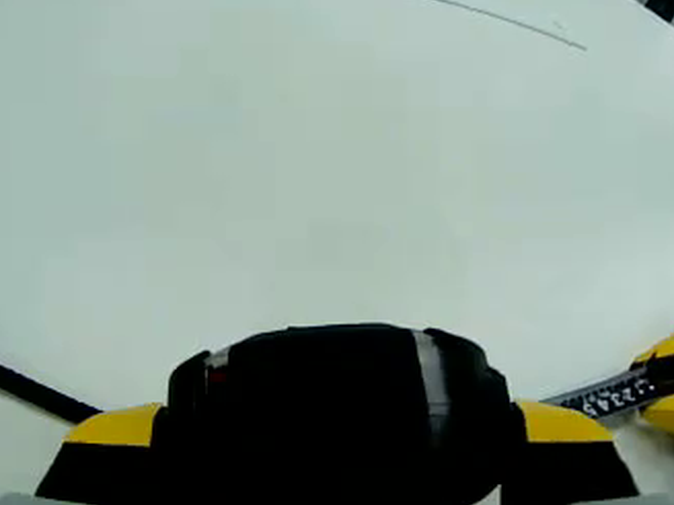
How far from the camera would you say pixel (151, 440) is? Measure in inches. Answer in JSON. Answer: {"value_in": 3.4}
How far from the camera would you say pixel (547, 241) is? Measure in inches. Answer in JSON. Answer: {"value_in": 9.0}
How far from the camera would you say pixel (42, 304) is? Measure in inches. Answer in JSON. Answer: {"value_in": 5.4}
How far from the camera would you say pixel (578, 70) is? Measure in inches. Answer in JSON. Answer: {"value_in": 15.2}
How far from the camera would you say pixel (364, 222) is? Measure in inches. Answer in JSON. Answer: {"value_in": 7.8}
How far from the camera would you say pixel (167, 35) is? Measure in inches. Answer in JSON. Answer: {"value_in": 9.1}
